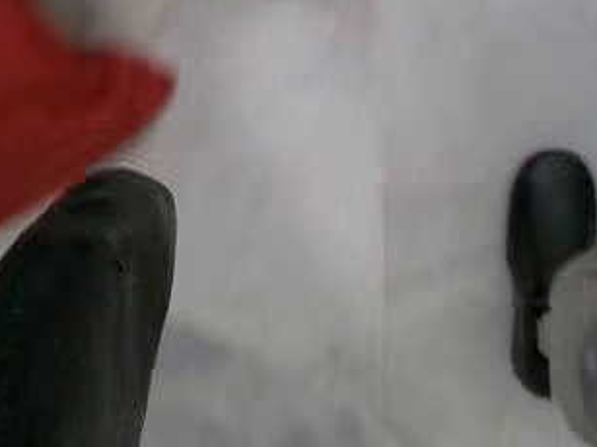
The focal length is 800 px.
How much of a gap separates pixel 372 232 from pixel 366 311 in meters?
0.07

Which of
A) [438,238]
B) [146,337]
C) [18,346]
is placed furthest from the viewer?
[438,238]

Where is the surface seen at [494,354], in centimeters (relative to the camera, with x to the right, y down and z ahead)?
(16.0, 10.6, 64.4)

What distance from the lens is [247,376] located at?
2.253ft

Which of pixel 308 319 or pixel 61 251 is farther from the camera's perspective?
pixel 308 319

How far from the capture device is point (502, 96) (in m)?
0.62

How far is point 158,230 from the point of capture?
0.10 metres

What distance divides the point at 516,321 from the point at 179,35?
36.8 cm

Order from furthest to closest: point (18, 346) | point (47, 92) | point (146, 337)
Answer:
point (47, 92) > point (146, 337) > point (18, 346)

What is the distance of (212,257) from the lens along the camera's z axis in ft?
2.23

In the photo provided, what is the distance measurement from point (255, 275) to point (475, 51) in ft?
0.86

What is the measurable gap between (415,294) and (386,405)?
0.317 ft

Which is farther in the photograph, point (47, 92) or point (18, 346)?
point (47, 92)

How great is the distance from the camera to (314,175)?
2.158 feet

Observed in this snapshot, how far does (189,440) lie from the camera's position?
70.4 centimetres

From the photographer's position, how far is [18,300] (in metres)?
0.07

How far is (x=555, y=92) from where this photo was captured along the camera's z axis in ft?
2.01

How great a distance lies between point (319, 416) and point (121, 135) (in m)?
0.29

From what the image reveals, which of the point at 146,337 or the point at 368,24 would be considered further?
the point at 368,24

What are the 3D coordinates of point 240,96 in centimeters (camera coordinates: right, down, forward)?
(-5.0, -10.9, 66.4)

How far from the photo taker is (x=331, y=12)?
2.104ft

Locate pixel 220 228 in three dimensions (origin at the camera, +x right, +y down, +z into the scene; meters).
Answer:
(-0.067, 0.003, 0.677)

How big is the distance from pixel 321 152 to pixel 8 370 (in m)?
0.60
